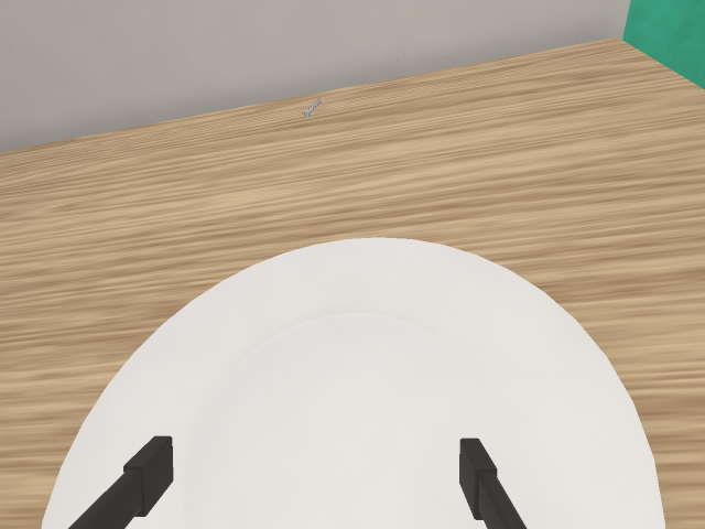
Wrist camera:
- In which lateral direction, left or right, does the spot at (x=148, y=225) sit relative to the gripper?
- Left
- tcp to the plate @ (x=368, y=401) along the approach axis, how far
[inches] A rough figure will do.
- Approx. 2 in
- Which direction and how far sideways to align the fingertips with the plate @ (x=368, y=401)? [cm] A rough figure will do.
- Right by 2 cm
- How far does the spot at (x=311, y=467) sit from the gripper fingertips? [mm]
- Approx. 44 mm
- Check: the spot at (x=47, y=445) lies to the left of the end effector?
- Yes
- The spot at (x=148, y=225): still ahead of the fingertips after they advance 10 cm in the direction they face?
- Yes
